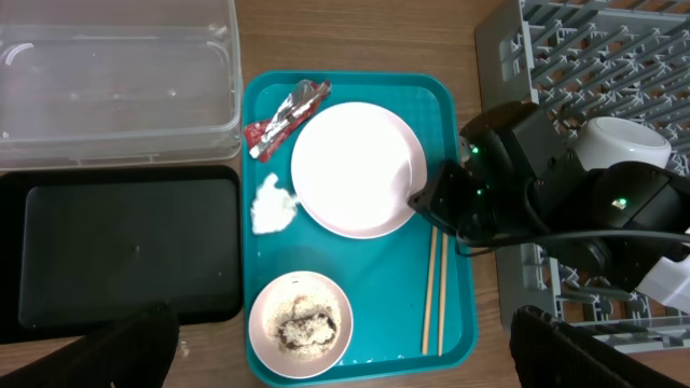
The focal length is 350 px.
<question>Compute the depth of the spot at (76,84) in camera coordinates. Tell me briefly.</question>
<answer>Roughly 44.9 centimetres.</answer>
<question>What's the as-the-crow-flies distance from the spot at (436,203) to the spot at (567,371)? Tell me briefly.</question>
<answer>Estimated: 31.0 centimetres.</answer>
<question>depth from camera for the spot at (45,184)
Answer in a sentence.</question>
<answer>That's 42.6 centimetres.</answer>
